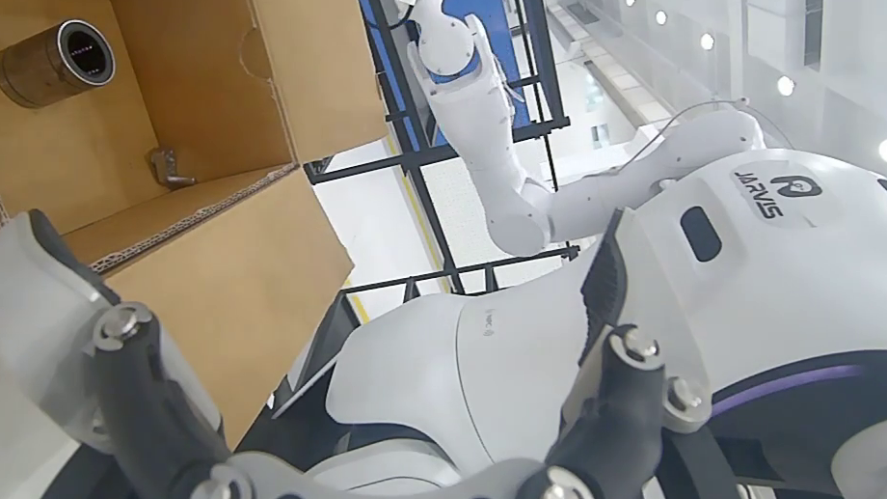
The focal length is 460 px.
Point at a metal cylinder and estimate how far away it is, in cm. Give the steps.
Pixel: (57, 59)
Opposite edges: (2, 90), (108, 42)
Span in the image = sqrt((108 - 2)^2 + (90 - 42)^2) = 116 px
Actual span: about 8.6 cm
Distance from the camera = focal length * actual span / span in the image = 460 * 8.6 / 116 = 34.1 cm
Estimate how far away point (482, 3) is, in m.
3.05
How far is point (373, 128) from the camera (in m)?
0.54
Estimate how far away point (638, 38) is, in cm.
572.0
